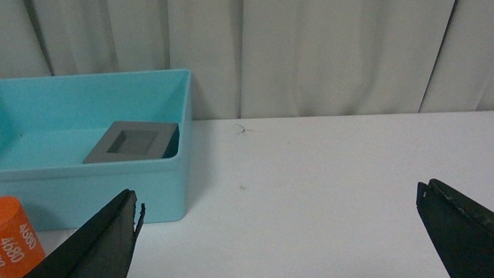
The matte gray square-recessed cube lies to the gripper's left.
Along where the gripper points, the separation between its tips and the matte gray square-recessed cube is 29.9 centimetres.
